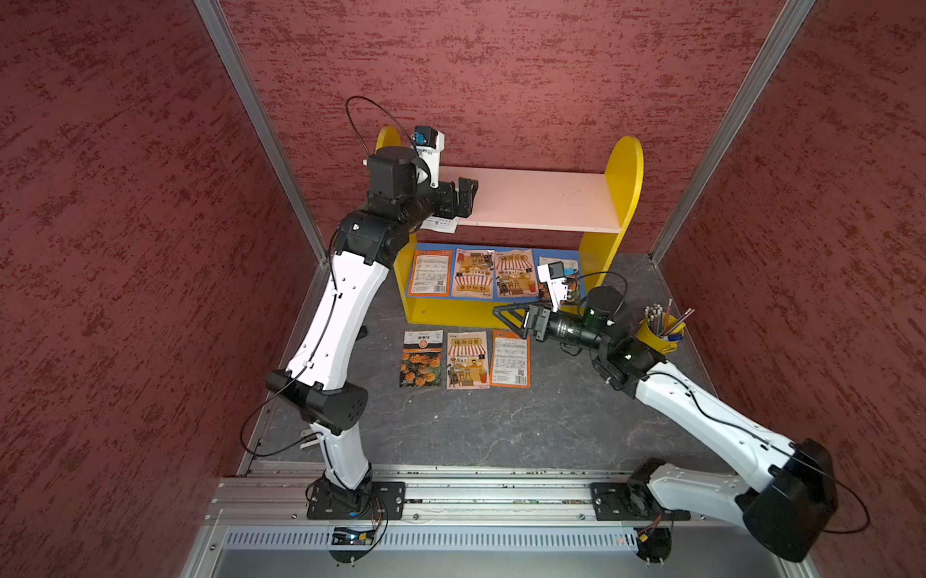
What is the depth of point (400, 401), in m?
0.898
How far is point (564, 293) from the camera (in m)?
0.642
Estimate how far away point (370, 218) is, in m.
0.489
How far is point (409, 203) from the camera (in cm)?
54.3
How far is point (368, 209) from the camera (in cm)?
51.6
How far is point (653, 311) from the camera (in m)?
0.872
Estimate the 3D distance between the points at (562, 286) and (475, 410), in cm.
42.7
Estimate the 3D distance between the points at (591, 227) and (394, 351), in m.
0.622
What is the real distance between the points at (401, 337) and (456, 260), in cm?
27.7
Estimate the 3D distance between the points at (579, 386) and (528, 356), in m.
0.155
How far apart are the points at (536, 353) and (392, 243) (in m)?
0.636
